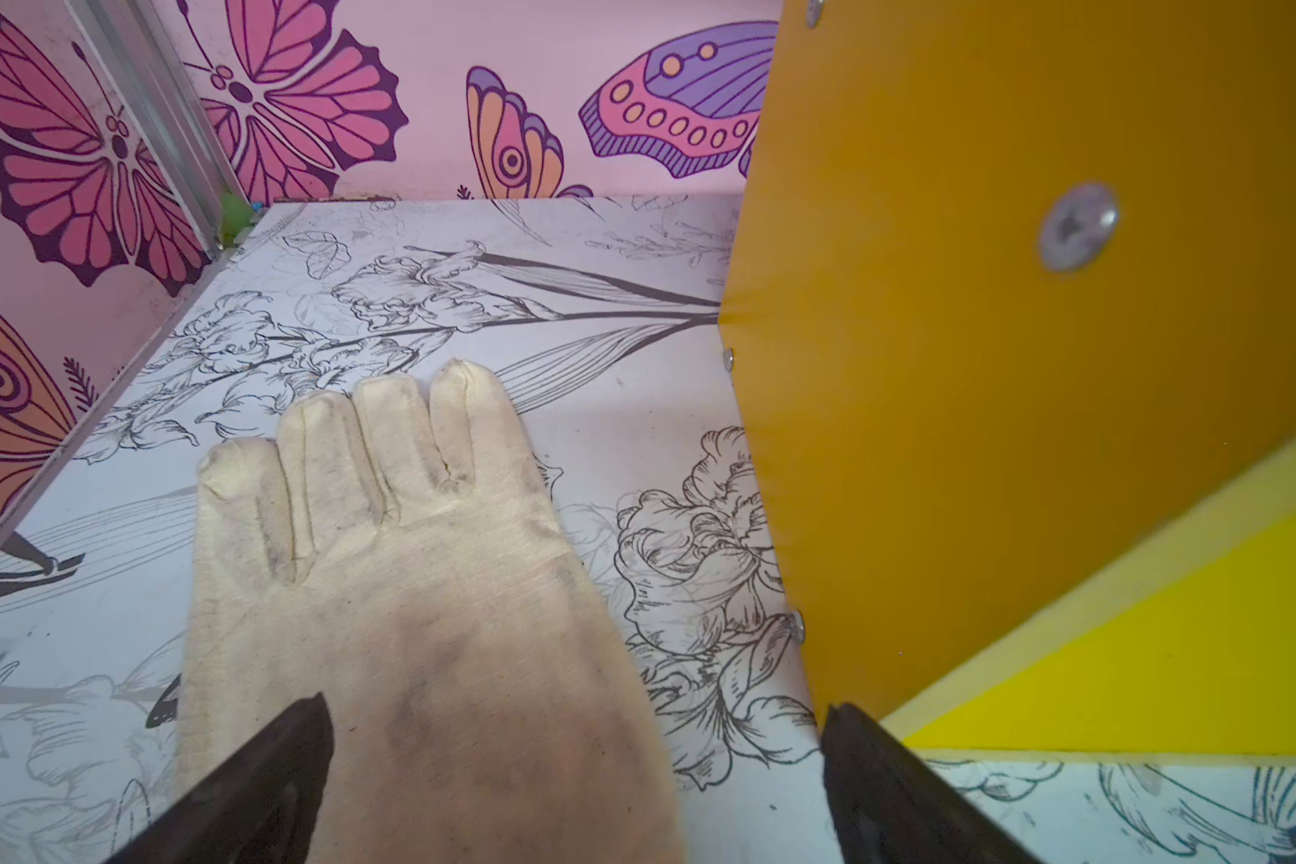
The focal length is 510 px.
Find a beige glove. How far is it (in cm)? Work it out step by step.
Position in the image: (391, 583)
Edge pixels: (187, 635), (616, 633)
Size in pixels = sqrt((616 - 187)^2 + (635 - 633)^2) = 429 px
True size: about 14.8 cm
Depth = focal length * true size / size in pixels = 510 * 14.8 / 429 = 17.6 cm
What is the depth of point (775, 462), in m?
0.195
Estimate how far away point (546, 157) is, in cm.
39.7
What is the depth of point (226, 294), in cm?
31.6
